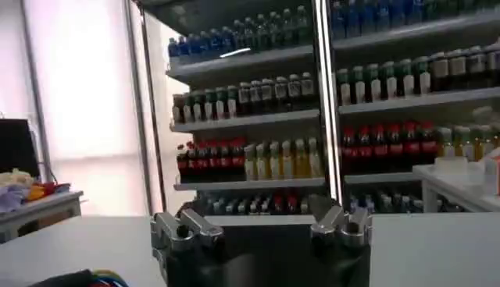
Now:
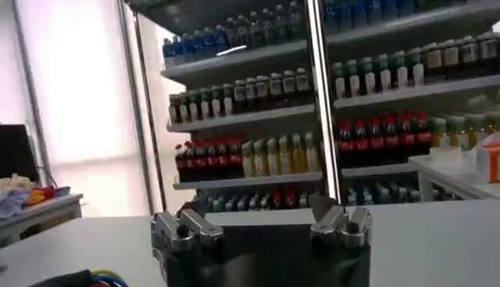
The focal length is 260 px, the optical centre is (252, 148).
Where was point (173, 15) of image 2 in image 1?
[179, 15]
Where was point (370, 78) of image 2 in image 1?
[376, 85]
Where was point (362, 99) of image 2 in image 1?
[367, 106]
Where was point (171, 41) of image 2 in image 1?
[177, 41]
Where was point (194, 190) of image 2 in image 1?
[194, 191]
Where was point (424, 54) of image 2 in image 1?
[431, 63]
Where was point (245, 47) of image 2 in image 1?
[250, 49]
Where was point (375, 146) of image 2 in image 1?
[379, 153]
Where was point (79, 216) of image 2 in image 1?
[78, 214]
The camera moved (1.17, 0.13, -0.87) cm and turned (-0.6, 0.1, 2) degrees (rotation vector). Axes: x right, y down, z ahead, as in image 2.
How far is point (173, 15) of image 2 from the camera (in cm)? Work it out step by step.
Match in image 1: (179, 15)
Lens distortion: small
Corrected for the turn = (179, 15) rotated by (0.6, -0.1, -2) degrees = (173, 14)
Parallax in y = 14 - 15 = -1 px, too small to triangulate
Depth by eye: about 153.6 cm
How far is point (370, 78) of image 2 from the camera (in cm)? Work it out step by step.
Match in image 1: (376, 85)
Lens distortion: small
Corrected for the turn = (376, 85) rotated by (0.6, -0.1, -2) degrees = (373, 78)
Parallax in x = 373 - 370 = 3 px, too small to triangulate
Depth by eye: about 129.1 cm
